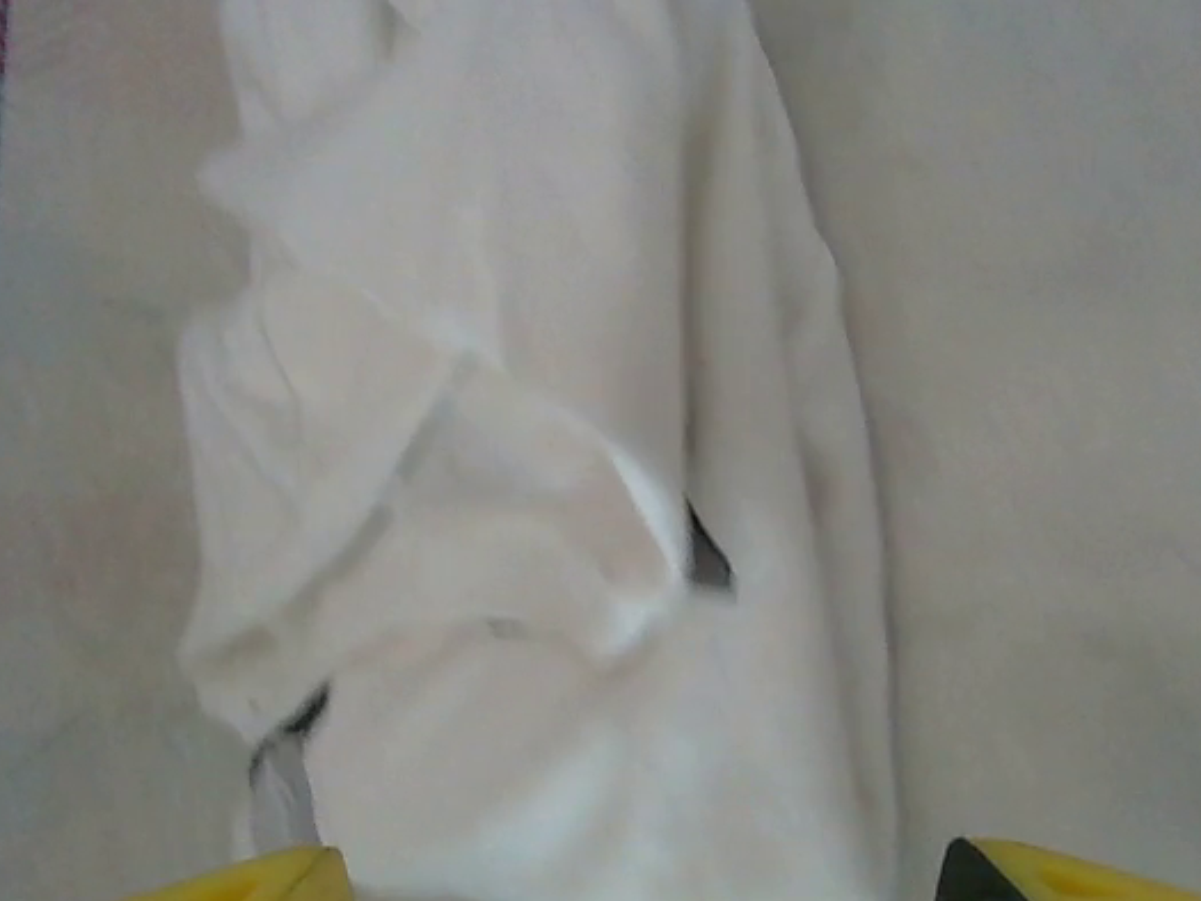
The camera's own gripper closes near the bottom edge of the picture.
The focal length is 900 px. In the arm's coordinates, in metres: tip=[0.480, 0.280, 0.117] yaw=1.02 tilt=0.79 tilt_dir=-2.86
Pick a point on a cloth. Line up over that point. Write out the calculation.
Cloth: at (577, 732)
Where the gripper would land: (957, 744)
Offset right in the picture ≈ -0.073 m
Offset up in the picture ≈ 0.000 m
Picture right, in the arm's axes = (cos(yaw), sin(yaw)) = (cos(1.02), sin(1.02)) = (0.523, 0.852)
Picture up, in the arm's axes = (-sin(yaw), cos(yaw)) = (-0.852, 0.523)
Move = offset right * picture right + offset up * picture up = -0.073 * (0.523, 0.852) + 0.000 * (-0.852, 0.523) = (-0.038, -0.062) m
Target = tip + move = (0.480, 0.280) + (-0.038, -0.062) = (0.442, 0.218) m
Length of the move = sqrt((-0.038)^2 + (-0.062)^2) = 0.073 m
Lined up already (within 0.02 m)? 0.073 >= 0.02, so no
